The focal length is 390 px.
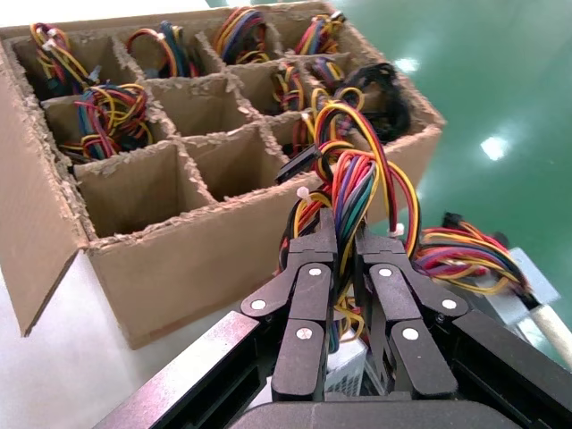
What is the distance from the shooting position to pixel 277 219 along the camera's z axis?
36.7 cm

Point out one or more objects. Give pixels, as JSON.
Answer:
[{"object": "wires", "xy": [351, 170]}]

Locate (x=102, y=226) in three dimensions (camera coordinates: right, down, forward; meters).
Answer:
(-0.177, 0.012, 0.391)

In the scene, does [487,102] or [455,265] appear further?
[487,102]

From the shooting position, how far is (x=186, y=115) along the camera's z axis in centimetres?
44.9

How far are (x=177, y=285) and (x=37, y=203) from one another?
0.123 m

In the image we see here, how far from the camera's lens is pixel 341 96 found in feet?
1.396

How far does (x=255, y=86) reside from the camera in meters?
0.474

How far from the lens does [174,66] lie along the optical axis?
16.28 inches

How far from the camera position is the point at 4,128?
34.1 cm

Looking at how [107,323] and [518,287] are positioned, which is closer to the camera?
[518,287]

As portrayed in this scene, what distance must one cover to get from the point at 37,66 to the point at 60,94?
0.047 meters

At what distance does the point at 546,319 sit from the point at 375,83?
1.223 feet

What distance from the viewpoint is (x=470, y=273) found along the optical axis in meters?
0.372

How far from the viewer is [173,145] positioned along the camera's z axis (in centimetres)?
36.6

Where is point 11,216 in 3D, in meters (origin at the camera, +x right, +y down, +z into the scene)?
(-0.226, 0.002, 0.338)

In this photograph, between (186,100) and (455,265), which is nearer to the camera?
(455,265)

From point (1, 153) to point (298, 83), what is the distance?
0.292 metres
